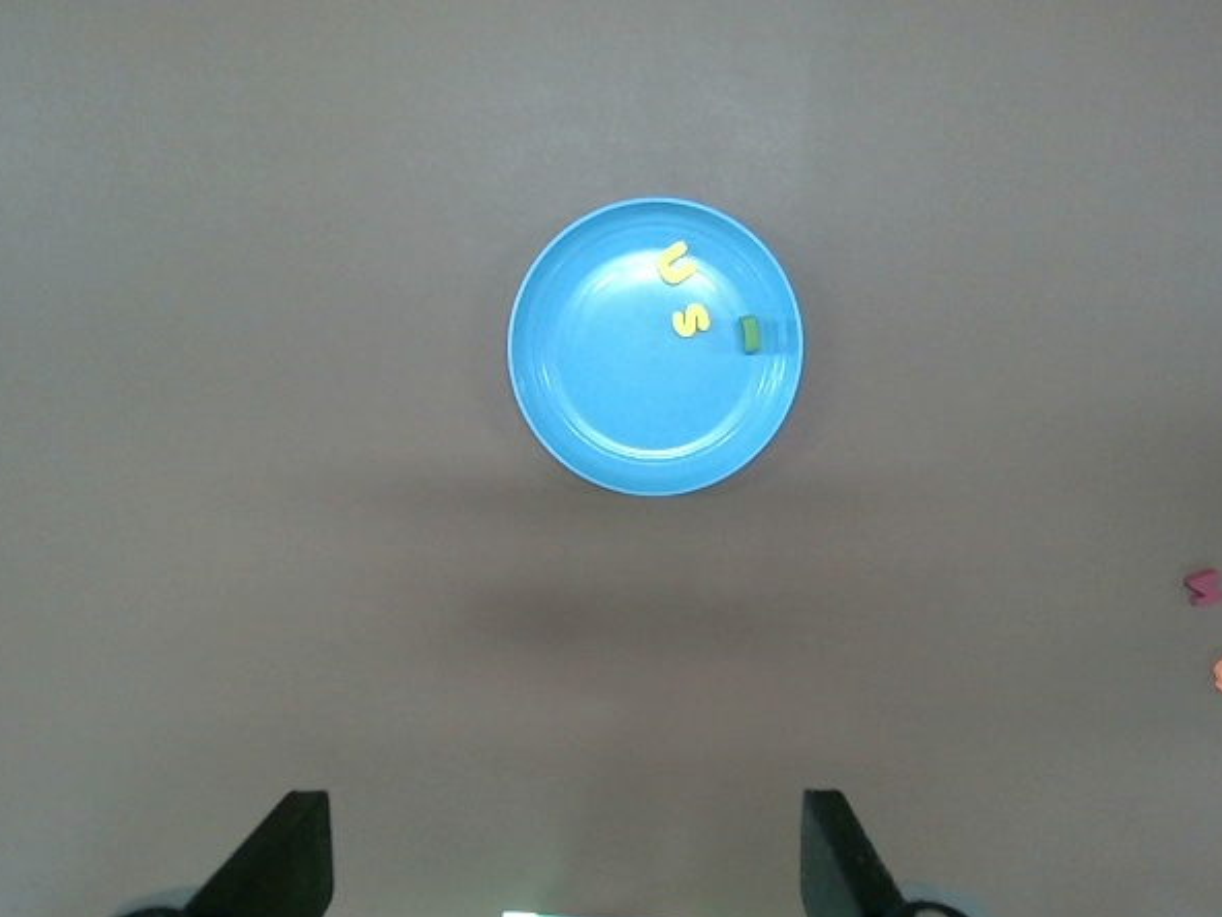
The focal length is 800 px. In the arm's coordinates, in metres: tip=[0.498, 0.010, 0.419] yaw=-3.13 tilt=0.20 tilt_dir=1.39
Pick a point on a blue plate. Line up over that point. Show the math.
Blue plate: pixel (651, 412)
Spot straight below the gripper: (626, 425)
Error right in the picture ~ 0.018 m
Error up in the picture ~ 0.009 m
Picture right, in the arm's axes = (cos(yaw), sin(yaw)) = (cos(-3.13), sin(-3.13)) = (-1.000, -0.012)
Picture up, in the arm's axes = (-sin(yaw), cos(yaw)) = (0.012, -1.000)
Move = error right * picture right + error up * picture up = 0.018 * (-1.000, -0.012) + 0.009 * (0.012, -1.000) = (-0.018, -0.009) m
Target = tip + move = (0.498, 0.010) + (-0.018, -0.009) = (0.480, 0.001) m
Length of the move = sqrt((-0.018)**2 + (-0.009)**2) = 0.02012 m
Already lined up (within 0.02 m)? 0.02012 >= 0.02, so no
